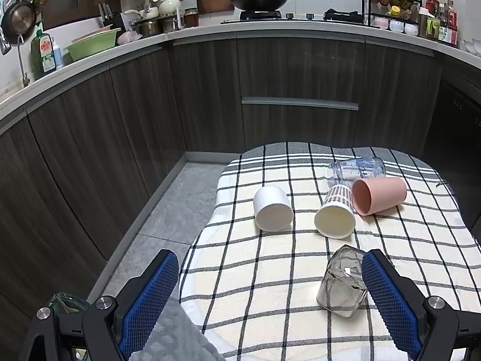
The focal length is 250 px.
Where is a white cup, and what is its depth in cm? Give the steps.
Pixel: (273, 212)
Edges: (270, 184), (275, 230)
Size in the image = √((275 − 270)² + (230 − 184)²) = 46 px
Real size ≈ 8.5 cm
Depth = focal length × real size / size in the image = 250 × 8.5 / 46 = 46.2 cm
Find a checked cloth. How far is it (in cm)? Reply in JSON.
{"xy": [249, 286], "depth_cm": 36.4}
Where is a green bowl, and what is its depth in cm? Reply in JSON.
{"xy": [95, 43], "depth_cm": 84.7}
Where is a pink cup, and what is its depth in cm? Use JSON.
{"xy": [373, 195], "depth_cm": 43.7}
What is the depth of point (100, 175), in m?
0.778
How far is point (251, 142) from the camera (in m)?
1.372
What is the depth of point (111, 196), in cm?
85.1
